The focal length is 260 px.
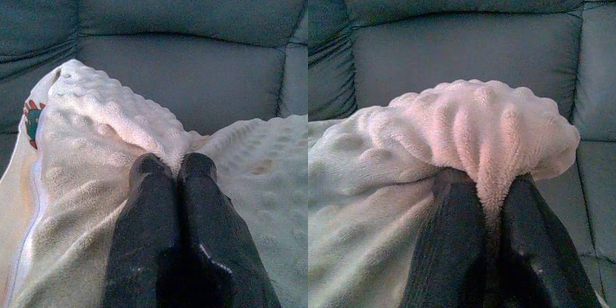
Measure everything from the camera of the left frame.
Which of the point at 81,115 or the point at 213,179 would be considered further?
the point at 81,115

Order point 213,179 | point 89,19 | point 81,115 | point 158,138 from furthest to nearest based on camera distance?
1. point 89,19
2. point 81,115
3. point 158,138
4. point 213,179

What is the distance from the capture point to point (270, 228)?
92mm

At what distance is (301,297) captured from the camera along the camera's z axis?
7.4 cm

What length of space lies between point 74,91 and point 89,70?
0.160 ft

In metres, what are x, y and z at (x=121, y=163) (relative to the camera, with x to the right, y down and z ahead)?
(-0.014, 0.004, 0.111)

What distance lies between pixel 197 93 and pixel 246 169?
50.8 cm

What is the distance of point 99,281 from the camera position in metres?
0.068

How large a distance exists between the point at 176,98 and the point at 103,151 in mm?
510

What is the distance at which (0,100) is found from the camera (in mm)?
542

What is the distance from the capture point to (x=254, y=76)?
63.1 centimetres

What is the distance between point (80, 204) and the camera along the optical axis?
9.5 centimetres

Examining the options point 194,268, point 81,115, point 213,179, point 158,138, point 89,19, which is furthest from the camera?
point 89,19

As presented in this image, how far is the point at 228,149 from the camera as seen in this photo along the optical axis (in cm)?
14.2

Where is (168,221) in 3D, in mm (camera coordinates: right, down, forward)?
(3, 16, 61)

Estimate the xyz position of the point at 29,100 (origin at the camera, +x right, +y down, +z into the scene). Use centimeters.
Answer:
(-9.0, -3.8, 18.7)

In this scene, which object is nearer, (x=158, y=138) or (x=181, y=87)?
(x=158, y=138)

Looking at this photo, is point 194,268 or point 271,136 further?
point 271,136

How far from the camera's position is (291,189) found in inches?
4.33

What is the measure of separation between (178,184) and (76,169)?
48mm

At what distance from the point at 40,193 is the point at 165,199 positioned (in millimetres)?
60

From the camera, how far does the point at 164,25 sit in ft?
1.883

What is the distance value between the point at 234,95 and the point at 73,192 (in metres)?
0.595
